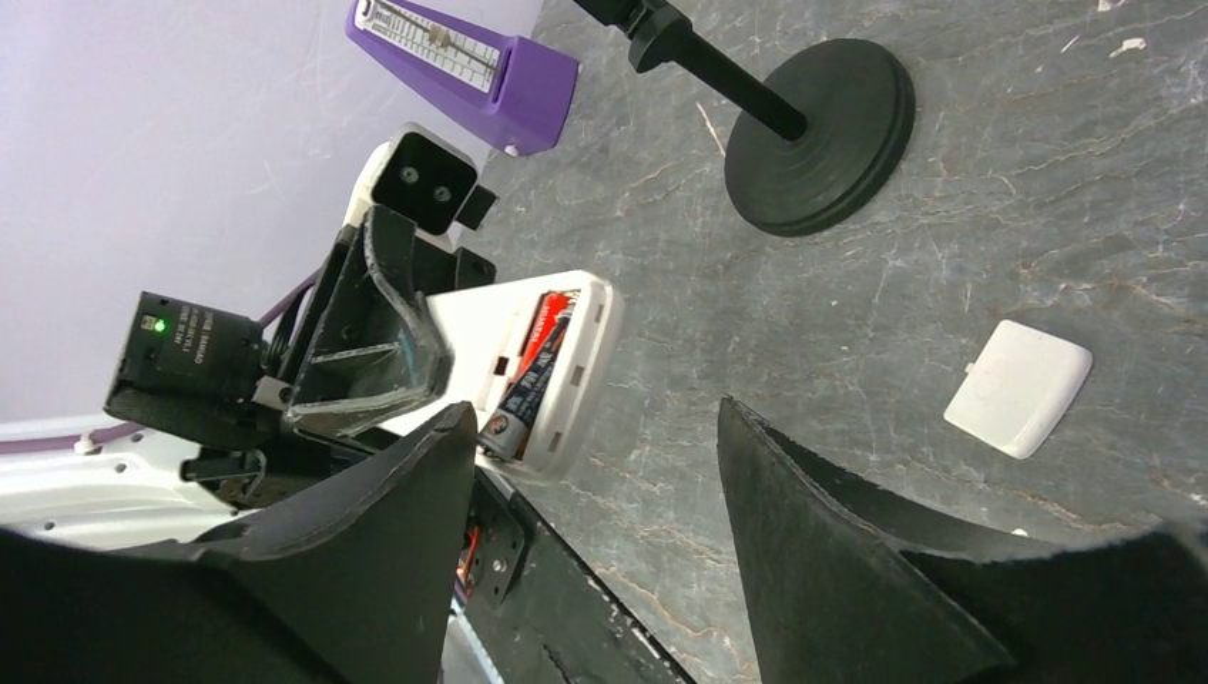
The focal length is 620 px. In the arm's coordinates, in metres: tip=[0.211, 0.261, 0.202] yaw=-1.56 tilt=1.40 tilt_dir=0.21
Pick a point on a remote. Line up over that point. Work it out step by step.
Remote: pixel (586, 342)
Spot straight below the gripper: (595, 414)
Offset right in the image ≈ 0.005 m
Offset up in the image ≈ 0.016 m
Image right, in the arm's axes = (cos(yaw), sin(yaw)) = (cos(-1.56), sin(-1.56)) = (0.011, -1.000)
Image up, in the arm's axes = (-sin(yaw), cos(yaw)) = (1.000, 0.011)
Move = offset right · image right + offset up · image up = 0.005 · (0.011, -1.000) + 0.016 · (1.000, 0.011) = (0.016, -0.005) m
New position = tip + move = (0.211, 0.261) + (0.016, -0.005) = (0.227, 0.256) m
Distance to move = √(0.016² + (-0.005)²) = 0.017 m
Lined up before the move (within 0.02 m)? 0.017 < 0.02, so yes
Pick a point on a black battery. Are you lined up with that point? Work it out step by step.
Black battery: pixel (516, 411)
Spot straight below the gripper: (595, 414)
Offset right in the image ≈ -0.014 m
Offset up in the image ≈ 0.002 m
Image right, in the arm's axes = (cos(yaw), sin(yaw)) = (cos(-1.56), sin(-1.56)) = (0.011, -1.000)
Image up, in the arm's axes = (-sin(yaw), cos(yaw)) = (1.000, 0.011)
Move = offset right · image right + offset up · image up = -0.014 · (0.011, -1.000) + 0.002 · (1.000, 0.011) = (0.002, 0.014) m
New position = tip + move = (0.211, 0.261) + (0.002, 0.014) = (0.213, 0.275) m
Distance to move = √(0.002² + 0.014²) = 0.014 m
Lined up (within 0.02 m)? 0.014 < 0.02, so yes
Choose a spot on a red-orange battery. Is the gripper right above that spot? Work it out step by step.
Red-orange battery: pixel (547, 324)
Spot straight below the gripper: (595, 414)
Offset right in the image ≈ -0.009 m
Offset up in the image ≈ 0.025 m
Image right, in the arm's axes = (cos(yaw), sin(yaw)) = (cos(-1.56), sin(-1.56)) = (0.011, -1.000)
Image up, in the arm's axes = (-sin(yaw), cos(yaw)) = (1.000, 0.011)
Move = offset right · image right + offset up · image up = -0.009 · (0.011, -1.000) + 0.025 · (1.000, 0.011) = (0.025, 0.009) m
New position = tip + move = (0.211, 0.261) + (0.025, 0.009) = (0.236, 0.270) m
Distance to move = √(0.025² + 0.009²) = 0.027 m
Lined up (within 0.02 m)? 0.027 ≥ 0.02, so no
